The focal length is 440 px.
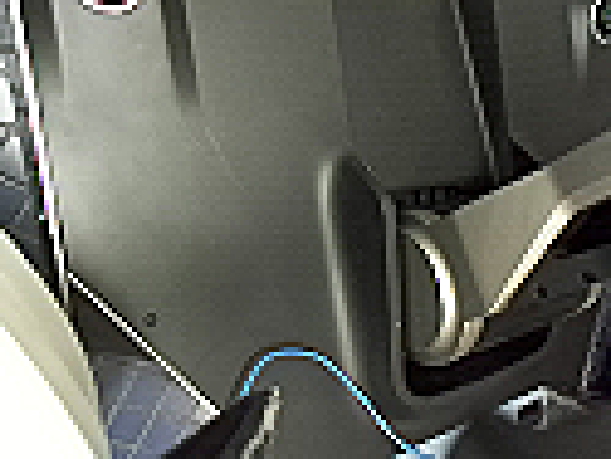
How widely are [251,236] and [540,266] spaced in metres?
0.202

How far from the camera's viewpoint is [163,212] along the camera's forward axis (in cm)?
31.4

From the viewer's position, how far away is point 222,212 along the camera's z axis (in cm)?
33.0

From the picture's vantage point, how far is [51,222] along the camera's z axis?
0.290 m

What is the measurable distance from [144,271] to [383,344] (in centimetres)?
19.2

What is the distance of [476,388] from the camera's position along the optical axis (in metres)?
0.393

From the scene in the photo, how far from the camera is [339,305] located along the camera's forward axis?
1.195ft

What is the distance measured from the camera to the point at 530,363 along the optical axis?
421 mm

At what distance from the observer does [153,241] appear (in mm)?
312

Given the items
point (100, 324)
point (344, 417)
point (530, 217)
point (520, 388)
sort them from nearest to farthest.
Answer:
point (530, 217)
point (100, 324)
point (344, 417)
point (520, 388)

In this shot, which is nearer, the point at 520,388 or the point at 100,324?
the point at 100,324

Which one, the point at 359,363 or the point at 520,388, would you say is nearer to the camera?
the point at 359,363

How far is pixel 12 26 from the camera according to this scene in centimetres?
28.6

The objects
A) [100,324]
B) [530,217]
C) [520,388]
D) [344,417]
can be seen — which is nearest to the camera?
[530,217]

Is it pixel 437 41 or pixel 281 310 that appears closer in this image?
pixel 281 310

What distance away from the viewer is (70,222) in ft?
0.962

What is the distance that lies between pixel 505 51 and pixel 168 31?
1.117 ft

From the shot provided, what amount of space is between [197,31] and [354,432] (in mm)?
343

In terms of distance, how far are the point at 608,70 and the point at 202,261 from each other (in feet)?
1.752

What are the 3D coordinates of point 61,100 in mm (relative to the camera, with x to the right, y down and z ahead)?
(-156, -83, 292)

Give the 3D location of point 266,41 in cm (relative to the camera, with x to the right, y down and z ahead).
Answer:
(-3.0, -14.6, 34.6)

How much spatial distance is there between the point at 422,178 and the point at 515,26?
0.643 ft

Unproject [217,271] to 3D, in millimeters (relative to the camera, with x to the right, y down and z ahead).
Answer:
(-65, 31, 327)
